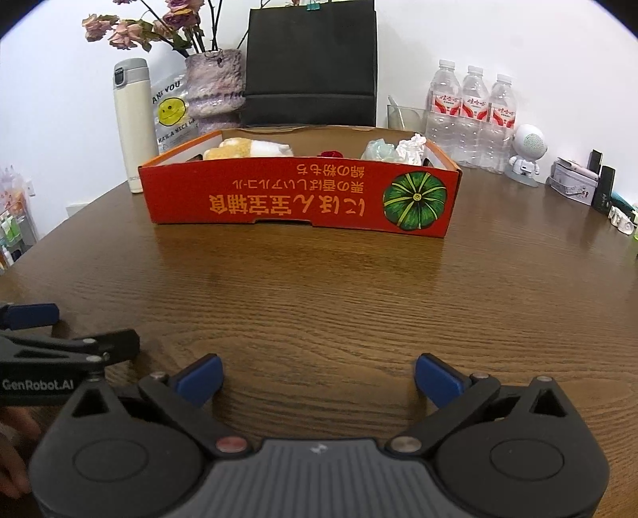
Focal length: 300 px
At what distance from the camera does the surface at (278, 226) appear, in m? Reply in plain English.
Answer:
0.285 m from the camera.
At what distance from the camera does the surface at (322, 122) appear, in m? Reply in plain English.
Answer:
0.489 m from the camera.
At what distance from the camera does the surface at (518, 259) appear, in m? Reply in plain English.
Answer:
0.246 m from the camera.
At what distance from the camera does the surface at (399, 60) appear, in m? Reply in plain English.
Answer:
0.464 m from the camera.
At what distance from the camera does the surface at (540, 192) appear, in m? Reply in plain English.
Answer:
0.458 m from the camera.
